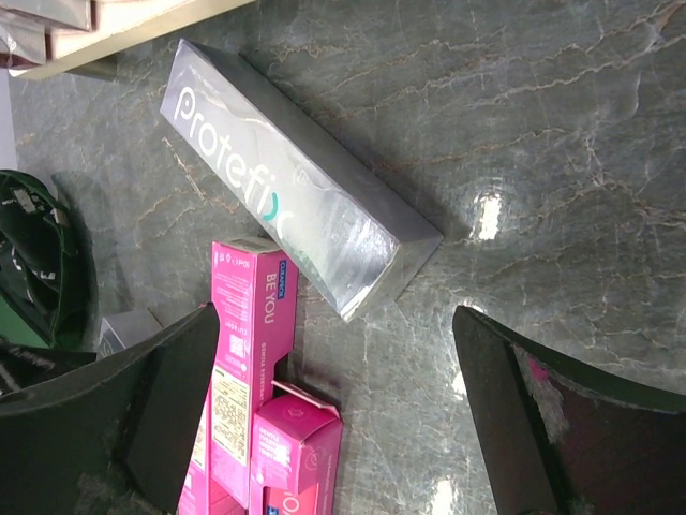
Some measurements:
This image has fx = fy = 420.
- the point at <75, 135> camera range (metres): 0.403
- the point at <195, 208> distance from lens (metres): 0.296
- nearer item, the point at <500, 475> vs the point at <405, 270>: point at <500, 475>
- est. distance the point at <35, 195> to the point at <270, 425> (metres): 0.380
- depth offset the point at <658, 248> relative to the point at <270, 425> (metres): -0.090
